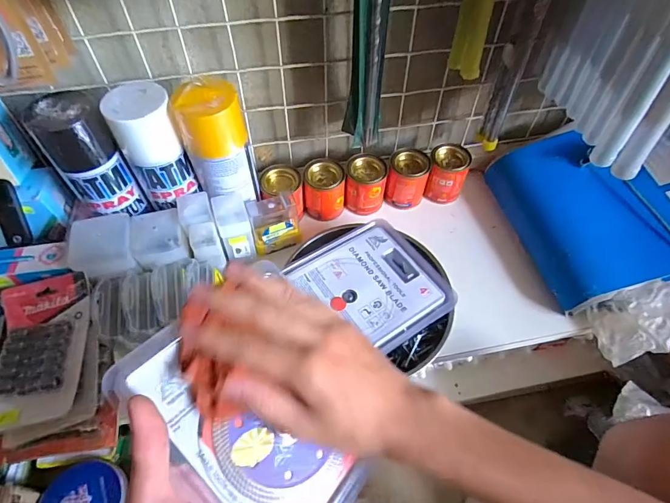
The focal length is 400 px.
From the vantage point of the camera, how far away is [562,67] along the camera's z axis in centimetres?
44.7

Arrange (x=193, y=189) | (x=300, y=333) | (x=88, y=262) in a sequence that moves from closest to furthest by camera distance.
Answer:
1. (x=300, y=333)
2. (x=88, y=262)
3. (x=193, y=189)

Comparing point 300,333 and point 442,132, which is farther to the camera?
point 442,132

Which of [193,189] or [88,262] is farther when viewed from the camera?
[193,189]

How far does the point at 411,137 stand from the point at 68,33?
1.413ft

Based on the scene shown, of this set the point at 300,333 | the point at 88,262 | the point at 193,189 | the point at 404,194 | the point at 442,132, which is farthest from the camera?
the point at 442,132

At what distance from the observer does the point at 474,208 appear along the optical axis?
583 millimetres

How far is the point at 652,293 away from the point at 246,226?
1.533 ft

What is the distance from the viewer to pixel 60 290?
41.5cm

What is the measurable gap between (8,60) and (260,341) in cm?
33.3

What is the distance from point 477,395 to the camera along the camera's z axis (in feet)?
2.342

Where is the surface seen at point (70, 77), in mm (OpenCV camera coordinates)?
(-291, -191, 435)

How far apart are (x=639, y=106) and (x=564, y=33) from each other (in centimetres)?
14.9

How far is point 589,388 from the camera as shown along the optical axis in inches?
27.94

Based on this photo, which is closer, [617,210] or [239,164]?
[239,164]

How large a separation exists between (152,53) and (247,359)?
0.379m

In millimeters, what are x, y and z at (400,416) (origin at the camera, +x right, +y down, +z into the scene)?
(43, 109, 262)

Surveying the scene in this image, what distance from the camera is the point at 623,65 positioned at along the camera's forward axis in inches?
14.19

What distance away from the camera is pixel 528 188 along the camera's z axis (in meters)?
0.531

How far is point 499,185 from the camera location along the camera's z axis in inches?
22.08

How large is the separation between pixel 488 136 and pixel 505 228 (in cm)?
12.6

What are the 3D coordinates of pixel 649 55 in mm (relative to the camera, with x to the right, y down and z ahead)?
(264, -165, 332)

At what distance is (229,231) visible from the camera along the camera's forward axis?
460 millimetres
